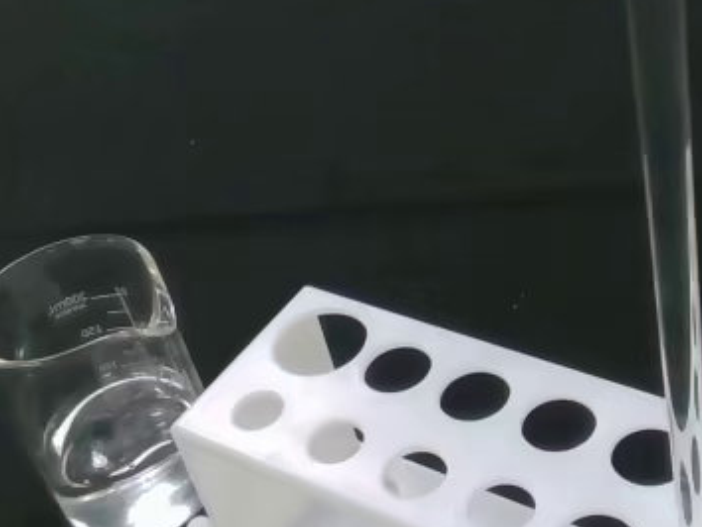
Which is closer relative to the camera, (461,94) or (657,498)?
(657,498)

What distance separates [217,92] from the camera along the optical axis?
0.723 m

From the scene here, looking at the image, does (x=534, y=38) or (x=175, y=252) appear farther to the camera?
(x=534, y=38)

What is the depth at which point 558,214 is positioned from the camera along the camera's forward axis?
567 mm

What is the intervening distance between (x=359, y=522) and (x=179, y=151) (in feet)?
1.212

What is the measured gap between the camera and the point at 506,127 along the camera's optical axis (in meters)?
0.632

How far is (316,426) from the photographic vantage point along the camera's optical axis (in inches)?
14.59

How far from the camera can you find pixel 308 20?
0.771 metres

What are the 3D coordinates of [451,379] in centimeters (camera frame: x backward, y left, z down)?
(-37.3, -3.1, 3.6)

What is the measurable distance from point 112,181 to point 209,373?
18.0 centimetres

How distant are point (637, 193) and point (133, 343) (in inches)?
10.33

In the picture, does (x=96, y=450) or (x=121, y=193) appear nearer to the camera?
(x=96, y=450)

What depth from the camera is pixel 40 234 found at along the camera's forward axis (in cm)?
64.6

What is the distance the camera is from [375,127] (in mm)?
659

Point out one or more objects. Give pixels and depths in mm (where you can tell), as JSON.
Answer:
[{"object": "glass rod", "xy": [663, 209]}, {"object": "white rack", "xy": [599, 506], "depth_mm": 323}]

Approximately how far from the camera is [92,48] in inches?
31.52

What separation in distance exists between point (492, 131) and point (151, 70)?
9.57 inches

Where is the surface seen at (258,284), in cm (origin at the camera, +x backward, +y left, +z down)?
(-57.5, 4.3, 1.0)
